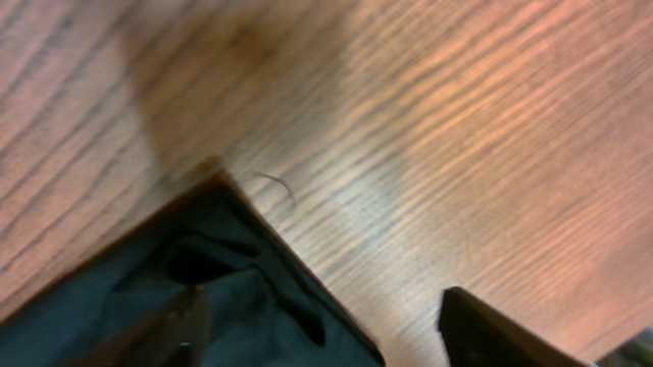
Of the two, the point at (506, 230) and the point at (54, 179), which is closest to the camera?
The point at (54, 179)
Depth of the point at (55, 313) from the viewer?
~16.0 centimetres
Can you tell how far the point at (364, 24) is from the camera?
~14.0 centimetres
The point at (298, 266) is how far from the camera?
~19.0 centimetres
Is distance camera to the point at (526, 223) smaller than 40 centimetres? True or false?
True
